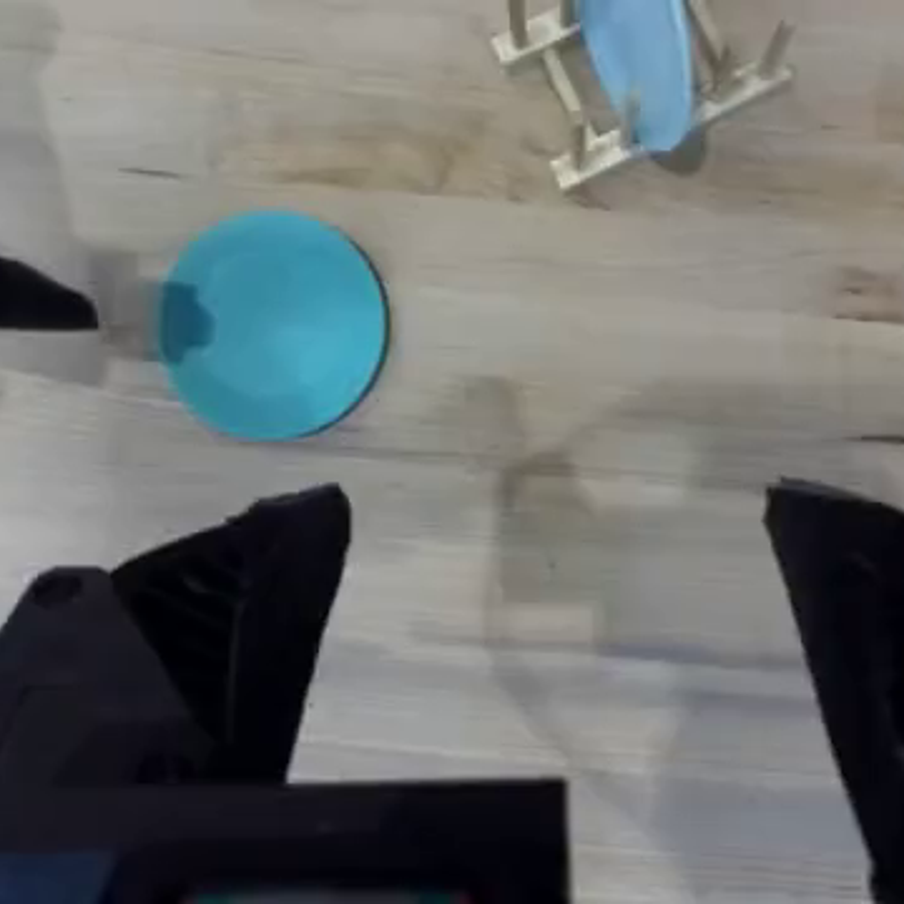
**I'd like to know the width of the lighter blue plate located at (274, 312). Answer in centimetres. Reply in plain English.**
About 11.5 centimeters across.

